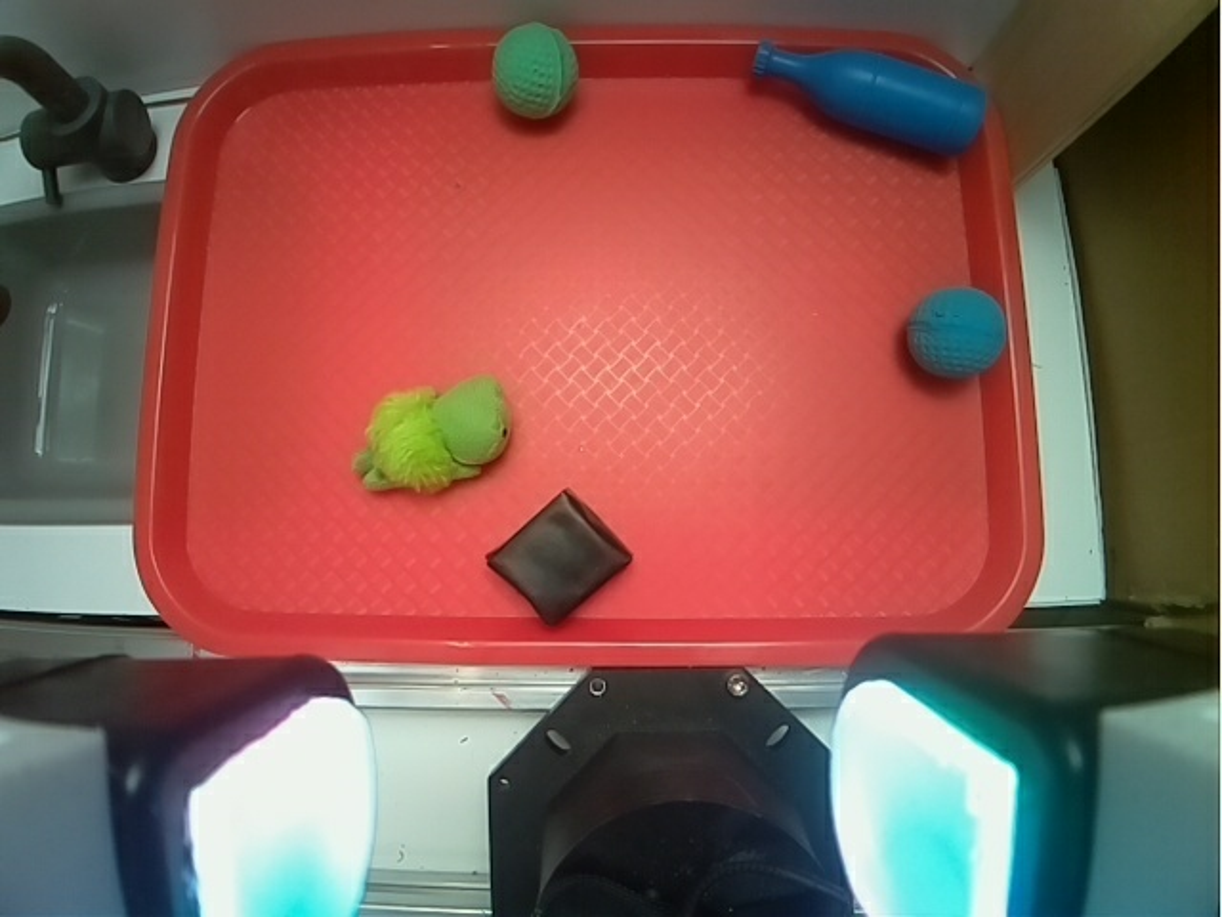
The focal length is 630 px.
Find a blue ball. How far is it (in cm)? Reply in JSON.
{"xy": [955, 333], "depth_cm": 26.1}
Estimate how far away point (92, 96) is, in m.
0.276
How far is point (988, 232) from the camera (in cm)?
29.0
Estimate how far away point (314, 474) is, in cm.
29.1
